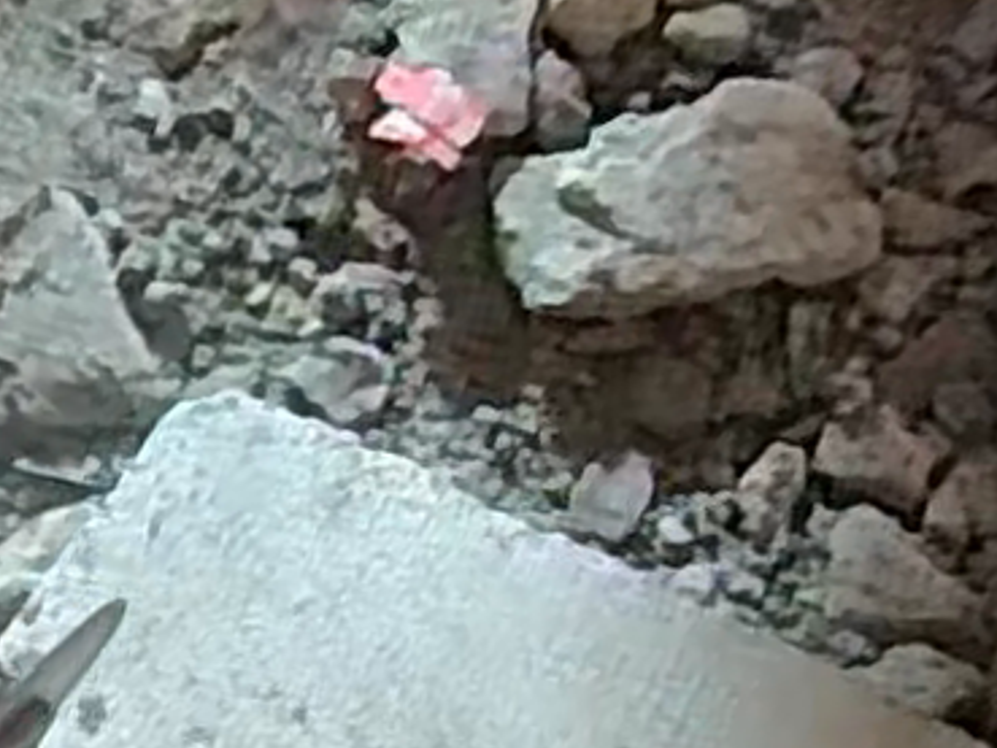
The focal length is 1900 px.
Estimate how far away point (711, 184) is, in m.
0.75
